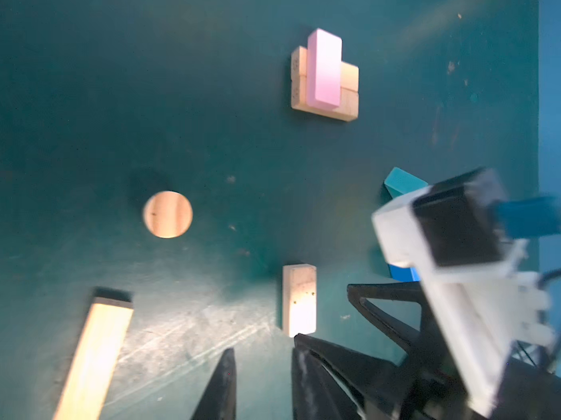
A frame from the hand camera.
**Claim one: the tan cylinder at <167, 214> sits left of the pink bar. Claim two: the tan cylinder at <167, 214> sits right of the pink bar. Which claim is true, the second claim or the first claim?**
the first claim

**If we want the pink bar and the tan cylinder at <167, 214> less likely to touch, which way should the pink bar be nudged sideways in the picture, right or left?**
right

